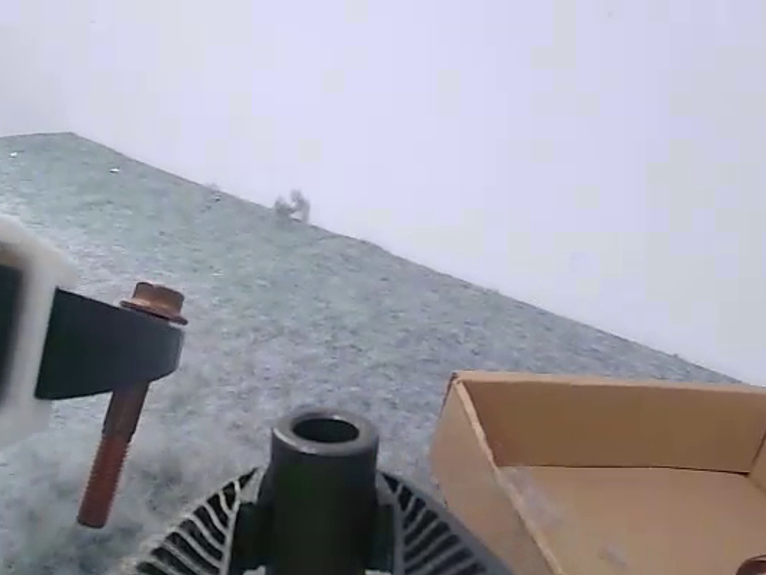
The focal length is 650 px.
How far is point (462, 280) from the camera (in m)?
0.442
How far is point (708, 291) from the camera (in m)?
0.368
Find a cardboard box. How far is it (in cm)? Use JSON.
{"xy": [605, 423], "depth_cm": 25.3}
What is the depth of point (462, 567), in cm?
9.3
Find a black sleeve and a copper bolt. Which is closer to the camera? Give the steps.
Black sleeve: at (316, 548), depth: about 11.2 cm
Copper bolt: at (110, 442), depth: about 17.6 cm
Depths: 11.2 < 17.6
Answer: black sleeve
